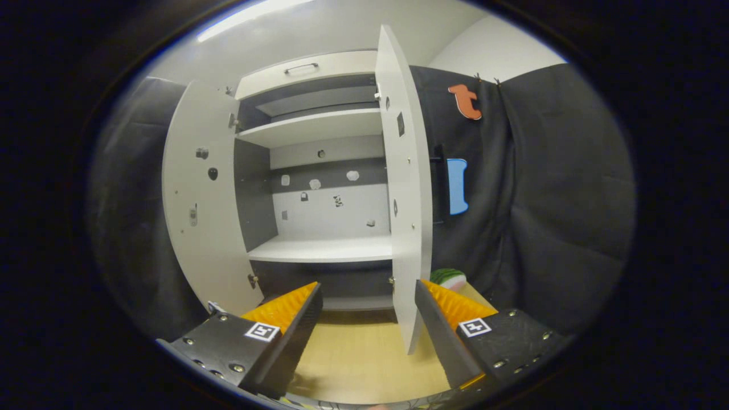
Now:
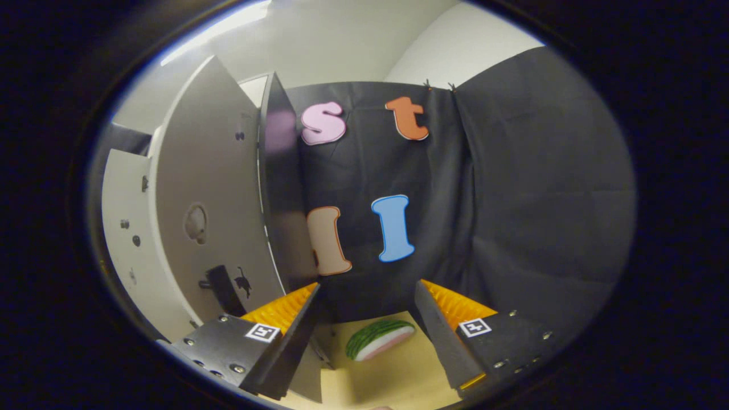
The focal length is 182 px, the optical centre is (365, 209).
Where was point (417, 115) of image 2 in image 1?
[472, 100]
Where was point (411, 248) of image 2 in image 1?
[466, 206]
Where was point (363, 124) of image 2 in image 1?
[432, 101]
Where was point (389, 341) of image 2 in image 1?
[449, 286]
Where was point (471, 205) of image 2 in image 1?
[511, 179]
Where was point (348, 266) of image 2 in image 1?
hidden
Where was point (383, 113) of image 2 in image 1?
[447, 94]
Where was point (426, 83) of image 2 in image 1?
[476, 76]
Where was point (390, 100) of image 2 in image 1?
[451, 85]
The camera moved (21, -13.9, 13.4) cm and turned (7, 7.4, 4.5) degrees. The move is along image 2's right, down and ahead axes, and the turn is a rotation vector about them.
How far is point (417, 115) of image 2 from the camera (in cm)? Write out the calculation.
In image 1: (472, 100)
Lens distortion: too large to triangulate
Depth by eye ≈ 77.1 cm
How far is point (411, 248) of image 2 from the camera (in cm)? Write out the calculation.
In image 1: (466, 206)
Lens distortion: too large to triangulate
Depth by eye ≈ 77.8 cm
